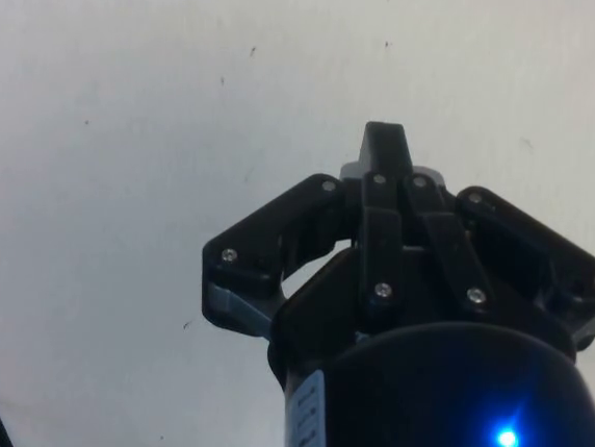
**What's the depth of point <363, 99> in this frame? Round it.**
Point <363, 99> has a depth from the camera of 50 cm.

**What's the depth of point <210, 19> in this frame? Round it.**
Point <210, 19> has a depth from the camera of 47 cm.

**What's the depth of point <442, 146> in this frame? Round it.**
Point <442, 146> has a depth from the camera of 52 cm.

